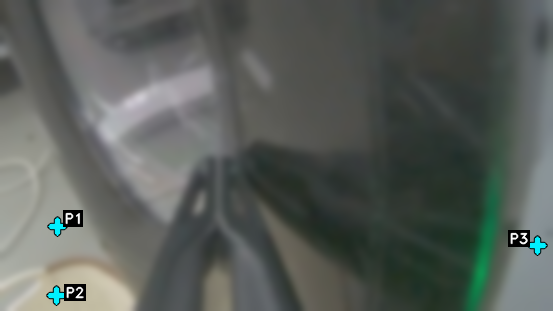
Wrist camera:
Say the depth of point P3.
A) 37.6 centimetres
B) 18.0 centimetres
B
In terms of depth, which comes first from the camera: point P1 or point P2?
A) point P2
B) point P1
A
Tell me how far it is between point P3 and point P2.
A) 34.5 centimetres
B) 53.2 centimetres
B
